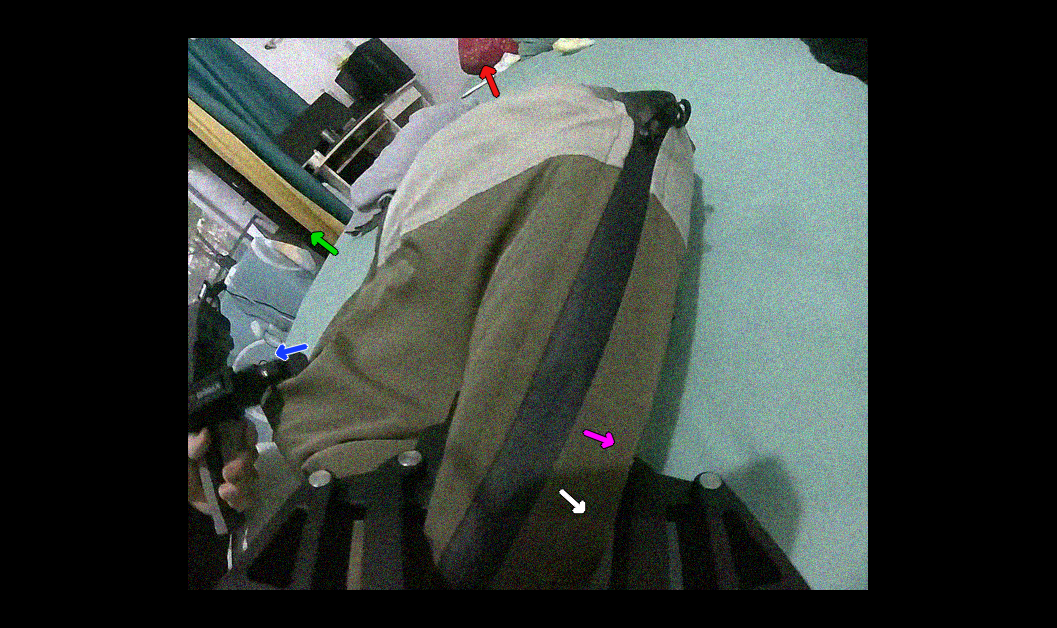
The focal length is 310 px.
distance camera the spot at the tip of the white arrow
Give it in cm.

Around 6.0 centimeters.

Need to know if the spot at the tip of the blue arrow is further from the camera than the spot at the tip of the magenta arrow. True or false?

true

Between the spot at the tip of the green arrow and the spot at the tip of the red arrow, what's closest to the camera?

Should be the spot at the tip of the red arrow.

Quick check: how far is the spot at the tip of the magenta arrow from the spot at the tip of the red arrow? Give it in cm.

Roughly 165.0 centimeters.

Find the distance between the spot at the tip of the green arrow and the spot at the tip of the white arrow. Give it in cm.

Roughly 200.9 centimeters in a straight line.

